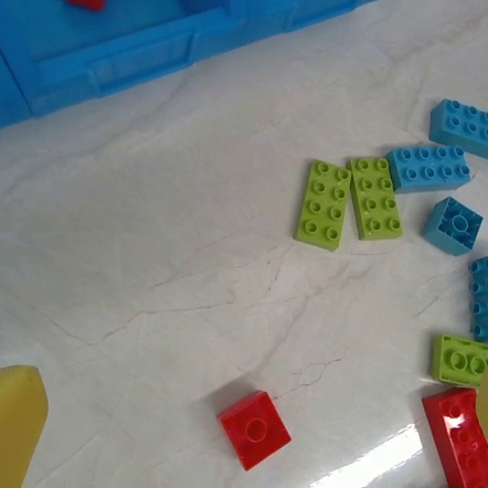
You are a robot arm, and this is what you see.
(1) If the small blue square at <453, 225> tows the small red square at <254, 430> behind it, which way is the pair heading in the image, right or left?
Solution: right
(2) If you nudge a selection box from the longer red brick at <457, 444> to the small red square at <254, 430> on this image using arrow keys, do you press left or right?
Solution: left
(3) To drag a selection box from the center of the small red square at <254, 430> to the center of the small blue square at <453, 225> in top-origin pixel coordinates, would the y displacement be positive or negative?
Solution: negative
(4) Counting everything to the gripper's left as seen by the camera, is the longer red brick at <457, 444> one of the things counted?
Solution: no
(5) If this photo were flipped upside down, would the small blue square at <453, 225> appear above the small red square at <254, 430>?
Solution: no
